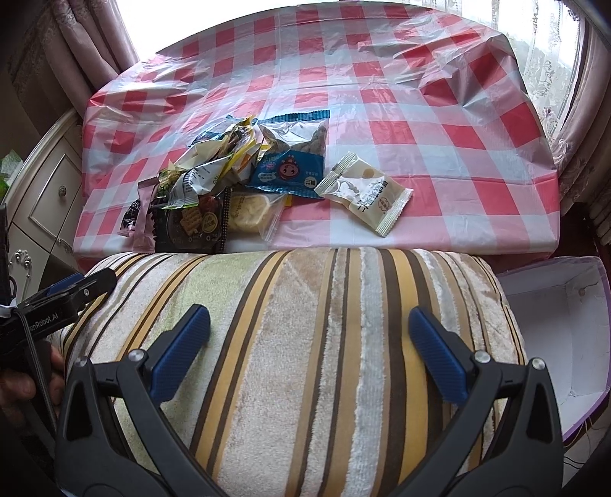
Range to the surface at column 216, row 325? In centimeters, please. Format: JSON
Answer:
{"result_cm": 11.2}
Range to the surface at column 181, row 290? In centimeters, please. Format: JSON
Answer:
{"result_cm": 13.5}
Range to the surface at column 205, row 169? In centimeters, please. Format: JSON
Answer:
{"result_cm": 20.0}
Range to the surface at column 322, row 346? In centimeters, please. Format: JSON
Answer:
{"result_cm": 10.0}
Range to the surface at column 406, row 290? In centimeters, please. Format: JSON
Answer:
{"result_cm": 12.0}
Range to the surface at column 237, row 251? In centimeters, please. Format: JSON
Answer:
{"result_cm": 21.8}
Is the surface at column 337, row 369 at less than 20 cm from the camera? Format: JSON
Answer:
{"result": true}
